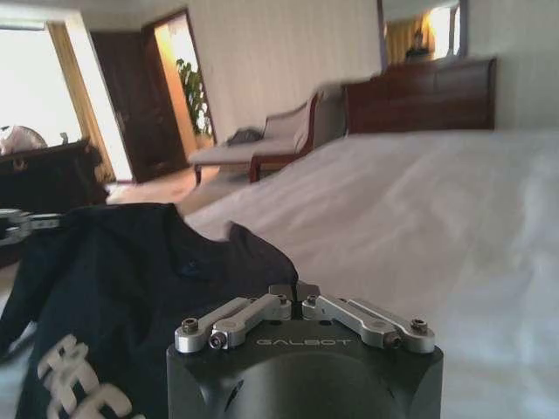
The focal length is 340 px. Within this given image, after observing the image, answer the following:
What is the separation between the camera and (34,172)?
9.076ft

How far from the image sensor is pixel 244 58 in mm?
3915

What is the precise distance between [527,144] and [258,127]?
3424 millimetres

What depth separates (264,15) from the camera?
3.597m

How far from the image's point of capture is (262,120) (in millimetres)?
4086

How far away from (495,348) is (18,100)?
5.327 meters

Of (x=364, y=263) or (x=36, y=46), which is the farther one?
(x=36, y=46)

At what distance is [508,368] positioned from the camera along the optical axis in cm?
31.9

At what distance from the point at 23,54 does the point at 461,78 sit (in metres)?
4.929

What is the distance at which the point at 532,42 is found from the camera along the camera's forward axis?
2509mm

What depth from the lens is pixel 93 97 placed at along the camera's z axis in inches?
177.63

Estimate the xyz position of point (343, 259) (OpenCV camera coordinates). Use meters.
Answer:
(0.107, 0.075, 0.537)

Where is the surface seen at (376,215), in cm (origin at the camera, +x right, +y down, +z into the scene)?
(20.2, 0.7, 68.3)

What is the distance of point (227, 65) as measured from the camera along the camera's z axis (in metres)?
4.086

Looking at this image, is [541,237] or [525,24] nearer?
[541,237]

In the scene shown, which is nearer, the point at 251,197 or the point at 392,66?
the point at 251,197

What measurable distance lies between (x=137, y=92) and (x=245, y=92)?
1.601 metres

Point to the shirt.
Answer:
(132,271)
